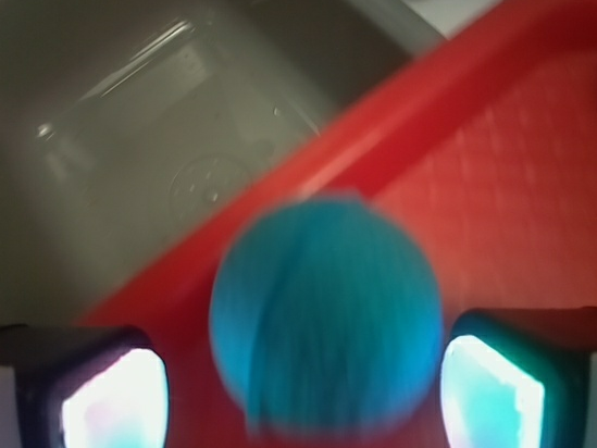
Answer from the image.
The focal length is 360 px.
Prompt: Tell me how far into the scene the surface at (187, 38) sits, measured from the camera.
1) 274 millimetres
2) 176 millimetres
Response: 2

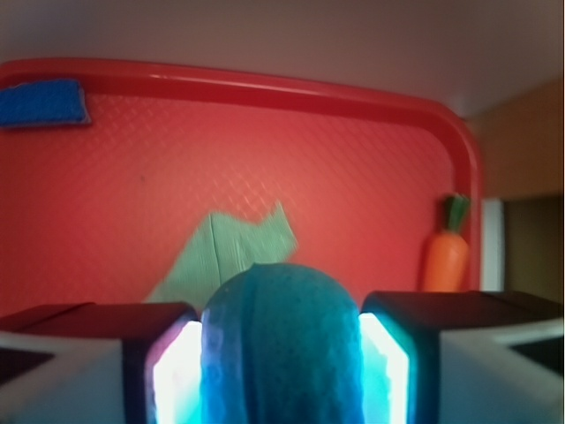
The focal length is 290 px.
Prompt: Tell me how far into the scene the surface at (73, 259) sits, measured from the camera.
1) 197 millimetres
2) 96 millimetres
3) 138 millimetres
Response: 1

